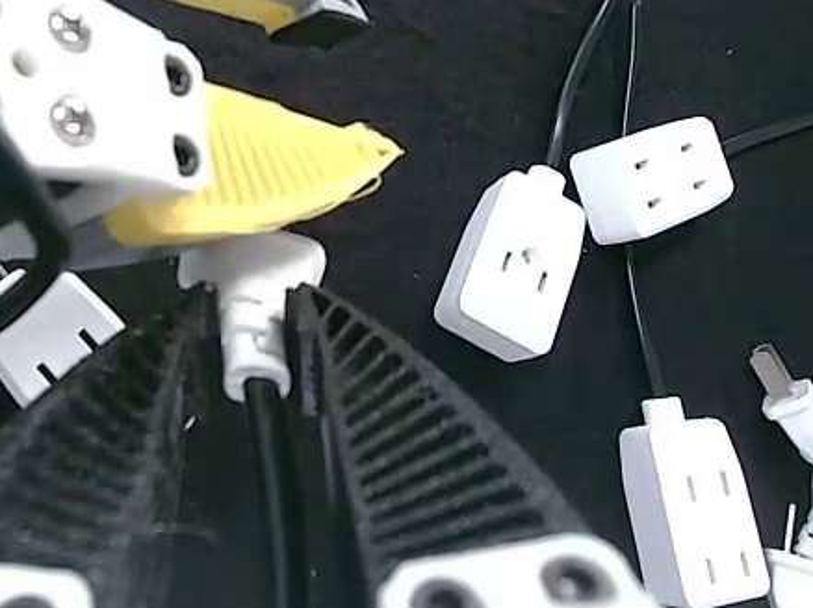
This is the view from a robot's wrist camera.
the white plug at pixel 503,293 width (real): 3.2 cm.
the white plug at pixel 503,293 length: 5.6 cm.
